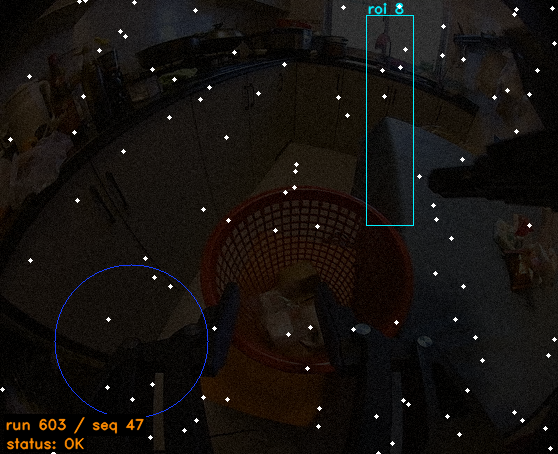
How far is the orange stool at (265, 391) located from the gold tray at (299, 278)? around 183 mm
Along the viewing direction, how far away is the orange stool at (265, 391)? around 252 mm
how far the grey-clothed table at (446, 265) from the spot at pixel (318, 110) around 1629 mm
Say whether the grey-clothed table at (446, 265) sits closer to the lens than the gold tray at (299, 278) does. yes
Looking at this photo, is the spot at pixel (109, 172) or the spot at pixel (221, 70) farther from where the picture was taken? the spot at pixel (221, 70)
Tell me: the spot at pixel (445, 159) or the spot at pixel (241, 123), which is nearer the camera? the spot at pixel (445, 159)
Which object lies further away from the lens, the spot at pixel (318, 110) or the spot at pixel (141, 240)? the spot at pixel (318, 110)
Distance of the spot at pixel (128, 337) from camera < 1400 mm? yes
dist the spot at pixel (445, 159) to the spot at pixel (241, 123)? around 857 mm
